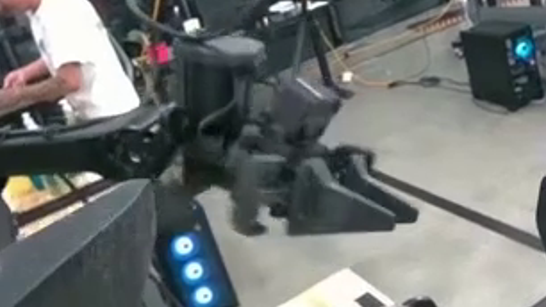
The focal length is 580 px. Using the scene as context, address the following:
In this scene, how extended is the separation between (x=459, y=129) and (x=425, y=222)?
1.074 m

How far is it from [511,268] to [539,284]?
0.146 metres

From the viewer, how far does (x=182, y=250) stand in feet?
7.721

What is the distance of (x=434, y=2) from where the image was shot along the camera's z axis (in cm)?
555.3

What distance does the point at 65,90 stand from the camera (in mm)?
2224

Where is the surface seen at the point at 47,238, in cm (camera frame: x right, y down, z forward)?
(-3.1, 1.1, 8.3)

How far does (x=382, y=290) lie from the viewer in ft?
7.654

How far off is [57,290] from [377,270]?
248.1cm

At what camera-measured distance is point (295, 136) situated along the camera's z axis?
47.1cm

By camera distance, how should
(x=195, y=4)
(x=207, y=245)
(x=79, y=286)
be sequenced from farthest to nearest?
(x=195, y=4) > (x=207, y=245) > (x=79, y=286)

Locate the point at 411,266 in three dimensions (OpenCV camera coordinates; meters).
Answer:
(0.575, 0.465, 2.412)

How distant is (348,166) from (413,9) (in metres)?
5.364

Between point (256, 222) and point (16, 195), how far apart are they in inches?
65.15

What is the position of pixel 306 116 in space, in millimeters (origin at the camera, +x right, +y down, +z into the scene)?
(27, -30, 465)

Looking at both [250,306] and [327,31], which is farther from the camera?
[327,31]

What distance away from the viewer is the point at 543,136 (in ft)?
10.132

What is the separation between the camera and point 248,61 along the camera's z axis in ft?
1.564

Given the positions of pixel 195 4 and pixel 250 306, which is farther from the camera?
pixel 195 4

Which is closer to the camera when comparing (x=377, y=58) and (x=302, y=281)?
(x=302, y=281)

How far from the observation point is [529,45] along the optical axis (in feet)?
11.046

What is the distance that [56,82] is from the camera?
2216mm

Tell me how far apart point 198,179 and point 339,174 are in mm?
125

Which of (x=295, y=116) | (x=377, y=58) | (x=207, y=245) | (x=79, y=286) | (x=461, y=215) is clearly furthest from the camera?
(x=377, y=58)
